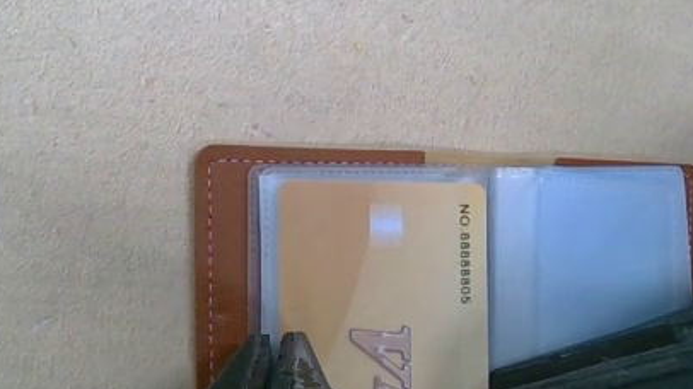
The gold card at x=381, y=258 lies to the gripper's right.
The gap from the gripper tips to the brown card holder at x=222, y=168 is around 0.043 m.
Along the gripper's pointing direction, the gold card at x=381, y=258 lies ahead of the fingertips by 0.023 m.
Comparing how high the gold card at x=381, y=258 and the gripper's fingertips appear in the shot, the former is higher.
